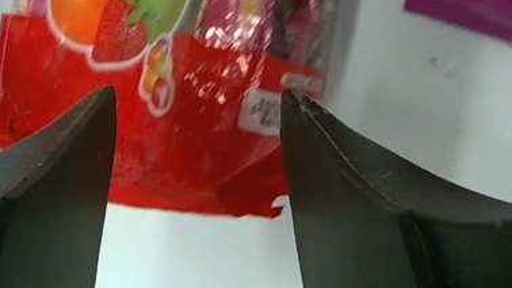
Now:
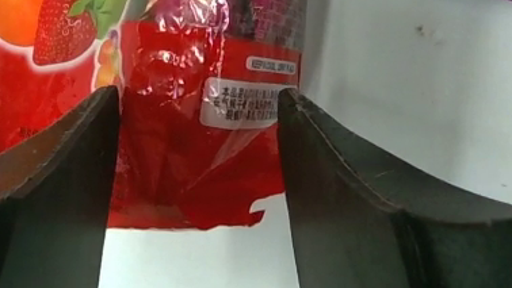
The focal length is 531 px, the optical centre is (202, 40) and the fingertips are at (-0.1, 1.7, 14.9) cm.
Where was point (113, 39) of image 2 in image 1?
[161, 46]
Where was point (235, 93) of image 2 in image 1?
[269, 104]
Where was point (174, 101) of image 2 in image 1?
[217, 106]
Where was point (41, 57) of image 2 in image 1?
[99, 56]
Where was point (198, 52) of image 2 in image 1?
[240, 66]
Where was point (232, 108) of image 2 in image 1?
[266, 116]
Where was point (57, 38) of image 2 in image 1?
[114, 41]
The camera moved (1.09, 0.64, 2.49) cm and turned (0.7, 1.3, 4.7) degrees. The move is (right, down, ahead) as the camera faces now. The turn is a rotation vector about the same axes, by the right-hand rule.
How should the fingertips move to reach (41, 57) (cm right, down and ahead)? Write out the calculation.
Match in image 1: (99, 56)
Lens distortion: small
Without the rotation = (99, 56) rotated by (-0.7, -1.3, -4.7) degrees = (88, 72)
Disparity in x = 88 - 41 = 47 px
Pixels from centre = 88 - 202 = -114 px
Depth = (focal length * move right - pixels from centre * move ahead) / disparity = (531 * 1.09 - (-114) * 2.49) / 47 = (578.79 - (-283.86)) / 47 = 862.65 / 47 = 18.4 cm
Right of the camera = (x - centre x) * depth / focal length = (41 - 202) * 18.4 / 531 = -5.6 cm
Down from the camera = (y - centre y) * depth / focal length = (57 - 40) * 18.4 / 531 = 0.6 cm
Offset = (right, down, depth) - fingertips = (-5.6, 0.6, 18.4) - (-0.1, 1.7, 14.9) = (-5.5, -1.1, 3.5) cm
Between the fingers? no
